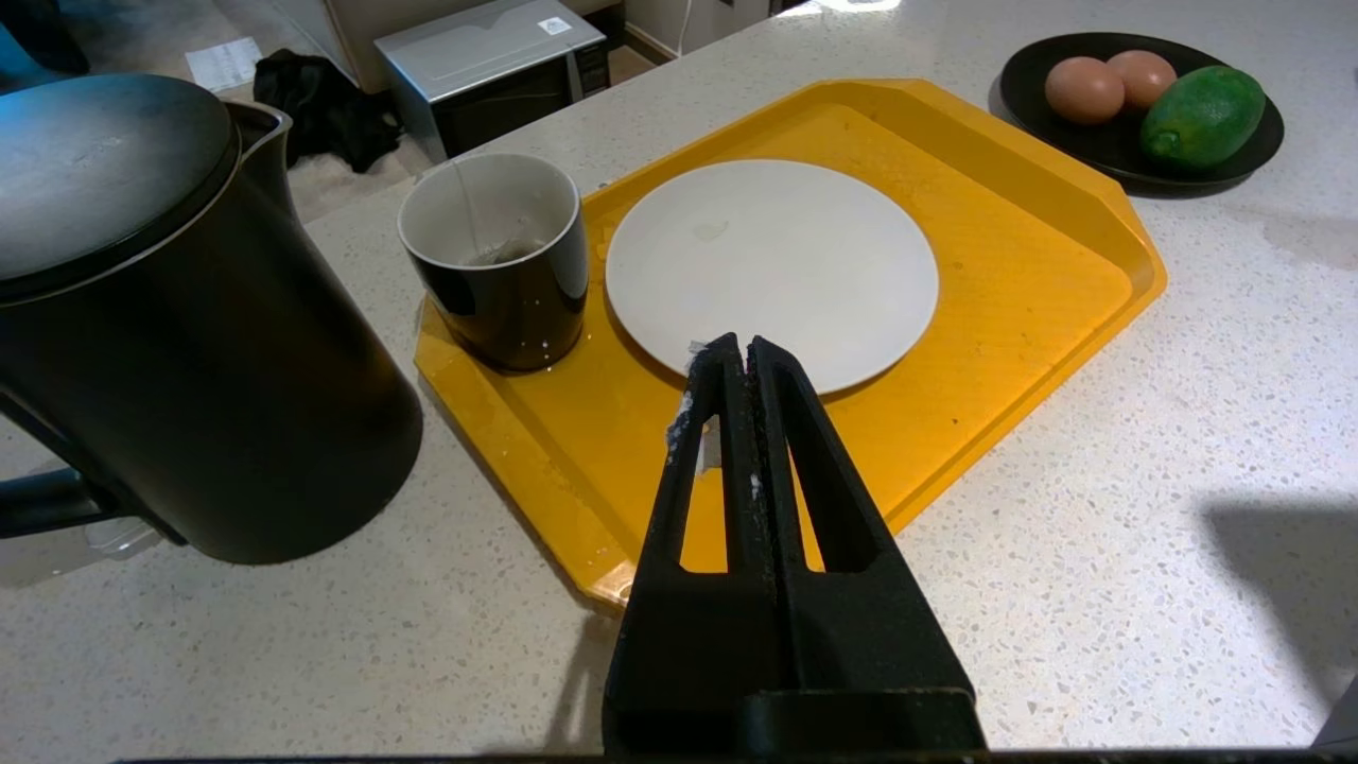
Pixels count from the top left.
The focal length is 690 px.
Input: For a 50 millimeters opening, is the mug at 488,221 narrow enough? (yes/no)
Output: No
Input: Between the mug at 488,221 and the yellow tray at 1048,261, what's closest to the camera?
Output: Going with the mug.
